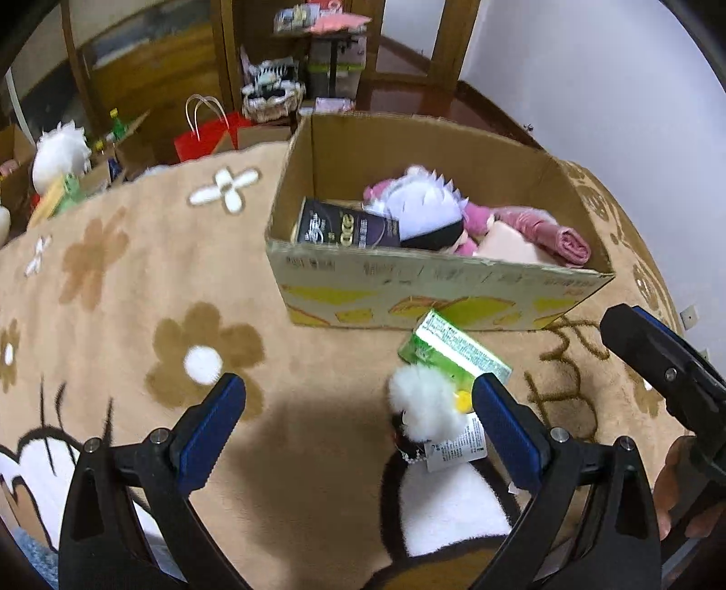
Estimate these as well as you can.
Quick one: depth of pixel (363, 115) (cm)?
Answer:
19.5 cm
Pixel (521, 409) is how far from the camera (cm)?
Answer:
7.8 cm
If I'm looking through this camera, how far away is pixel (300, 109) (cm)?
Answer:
98.0 cm
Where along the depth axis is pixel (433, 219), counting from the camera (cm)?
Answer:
18.7 cm
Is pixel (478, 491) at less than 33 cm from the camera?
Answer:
yes
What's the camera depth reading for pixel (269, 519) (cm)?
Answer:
15.2 cm
